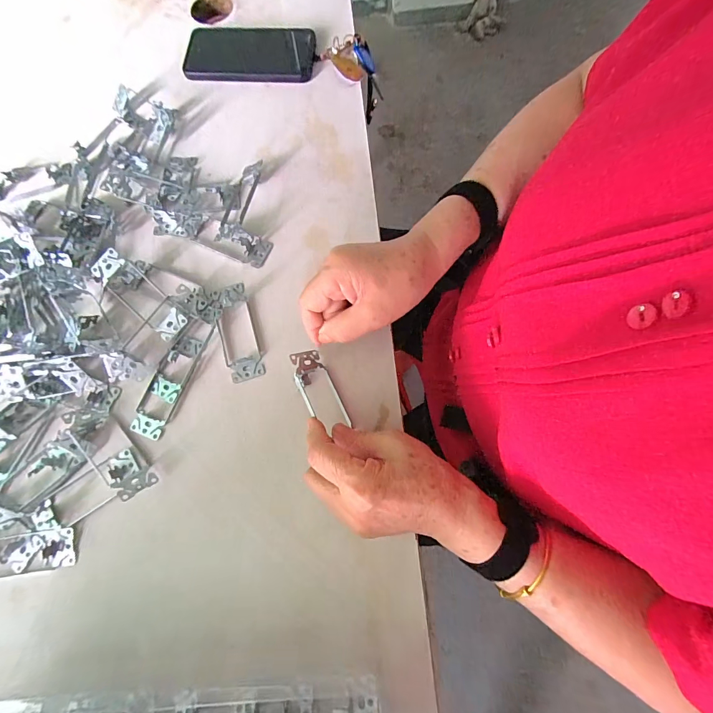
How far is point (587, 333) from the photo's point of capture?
0.184 metres

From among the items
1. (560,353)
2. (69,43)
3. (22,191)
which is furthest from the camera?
(69,43)

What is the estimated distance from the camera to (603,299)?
0.179 metres

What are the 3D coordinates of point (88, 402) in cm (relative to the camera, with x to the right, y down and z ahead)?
(-26.7, 4.6, 34.7)

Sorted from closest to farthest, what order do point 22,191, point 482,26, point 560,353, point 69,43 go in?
point 560,353 → point 22,191 → point 69,43 → point 482,26

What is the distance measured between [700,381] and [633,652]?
23.1 cm

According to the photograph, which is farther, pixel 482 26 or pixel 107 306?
pixel 482 26

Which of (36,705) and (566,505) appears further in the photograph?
(36,705)

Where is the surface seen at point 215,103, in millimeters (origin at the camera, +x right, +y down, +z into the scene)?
(-177, -319, 439)

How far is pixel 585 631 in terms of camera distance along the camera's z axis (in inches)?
10.02

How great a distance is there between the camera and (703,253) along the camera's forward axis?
0.146 metres

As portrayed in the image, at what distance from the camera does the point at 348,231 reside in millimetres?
389

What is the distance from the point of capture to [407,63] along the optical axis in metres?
1.293

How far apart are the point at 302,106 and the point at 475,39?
4.322ft

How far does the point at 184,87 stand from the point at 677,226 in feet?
1.806

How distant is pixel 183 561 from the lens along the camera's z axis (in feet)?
1.041

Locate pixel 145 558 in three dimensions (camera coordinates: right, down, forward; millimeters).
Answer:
(-194, 186, 320)

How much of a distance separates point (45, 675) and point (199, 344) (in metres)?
0.302

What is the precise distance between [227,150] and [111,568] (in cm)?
46.0

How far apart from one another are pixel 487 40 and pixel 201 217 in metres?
1.492

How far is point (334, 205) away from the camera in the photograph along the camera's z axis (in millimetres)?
394

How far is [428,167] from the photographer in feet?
4.072

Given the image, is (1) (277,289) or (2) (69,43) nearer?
(1) (277,289)
